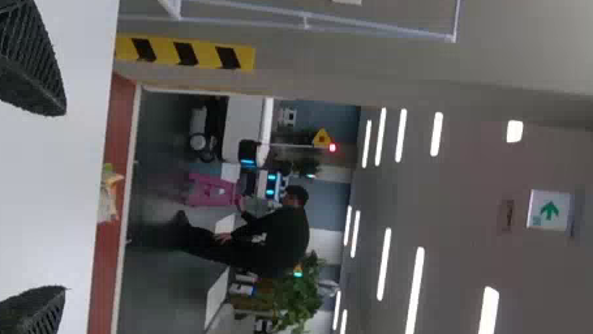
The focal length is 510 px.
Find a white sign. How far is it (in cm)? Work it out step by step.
Location: (548, 214)
Edges: (530, 208), (570, 213)
Apparent size = sqrt((570 - 530)**2 + (213 - 208)**2) = 40 px
Physical size ~ 23.0 cm
Distance = focal length * physical size / apparent size = 510 * 23.0 / 40 = 293.2 cm
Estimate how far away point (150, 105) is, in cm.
352.1
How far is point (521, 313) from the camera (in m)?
3.59
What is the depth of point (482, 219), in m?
4.59
